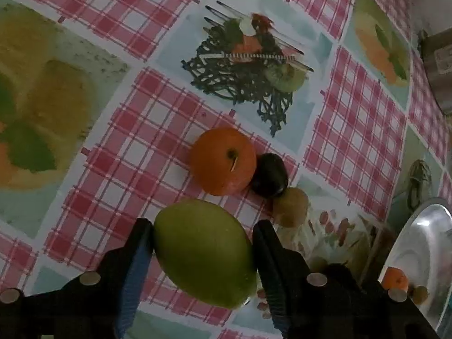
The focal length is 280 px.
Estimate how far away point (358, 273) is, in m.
0.203
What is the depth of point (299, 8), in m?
0.205
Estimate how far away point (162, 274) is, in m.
0.149
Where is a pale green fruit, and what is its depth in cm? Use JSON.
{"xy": [201, 245], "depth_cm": 9.8}
